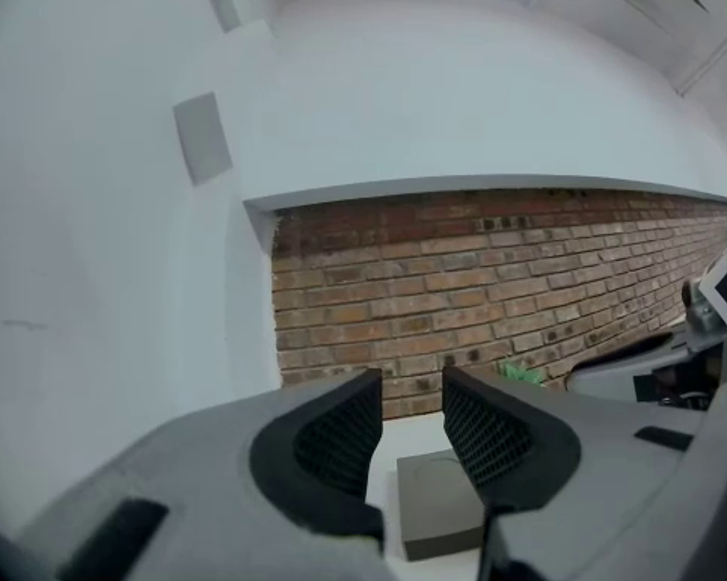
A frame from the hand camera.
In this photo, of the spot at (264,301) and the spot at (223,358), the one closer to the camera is the spot at (223,358).
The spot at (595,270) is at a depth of 23 inches.
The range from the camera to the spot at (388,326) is 26 inches.
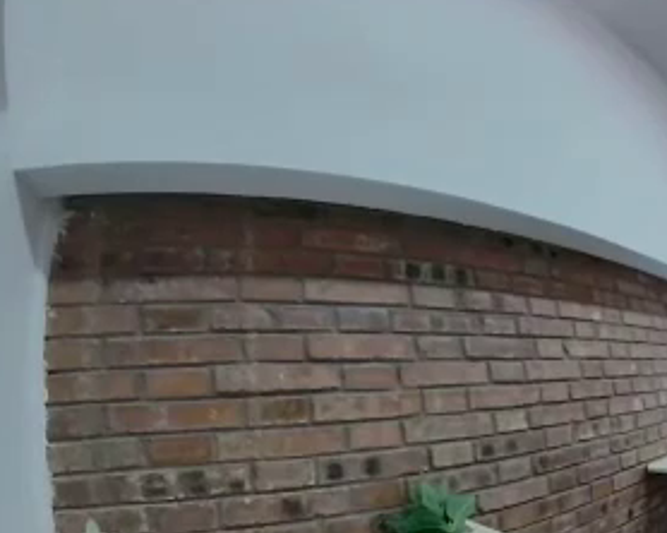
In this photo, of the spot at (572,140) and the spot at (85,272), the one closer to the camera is the spot at (85,272).
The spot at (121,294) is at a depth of 24 inches.
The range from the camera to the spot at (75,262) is 24 inches.
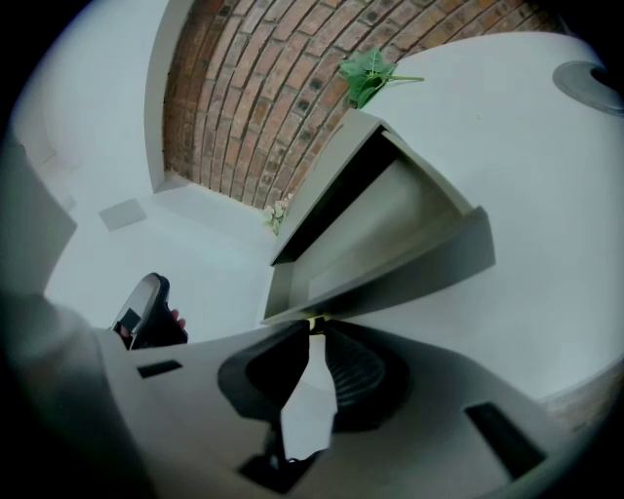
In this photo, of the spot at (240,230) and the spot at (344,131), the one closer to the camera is the spot at (344,131).
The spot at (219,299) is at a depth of 21 inches.
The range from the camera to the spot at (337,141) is 6 inches.
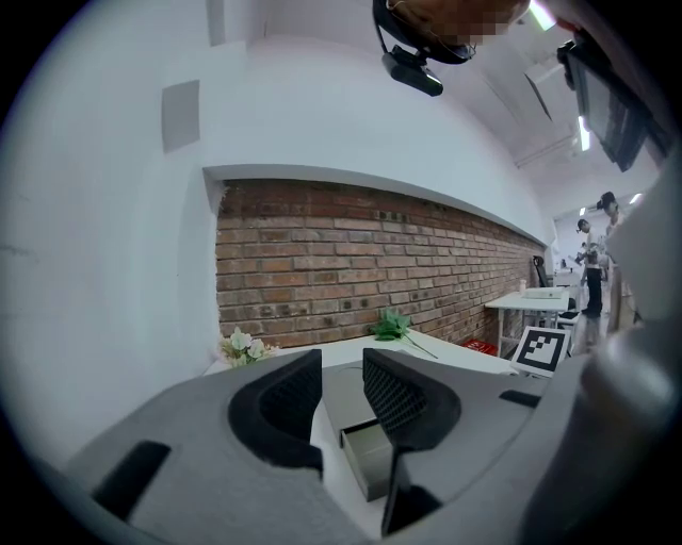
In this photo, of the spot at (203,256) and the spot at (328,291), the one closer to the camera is the spot at (203,256).
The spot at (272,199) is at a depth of 24 inches.
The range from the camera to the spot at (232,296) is 21 inches.
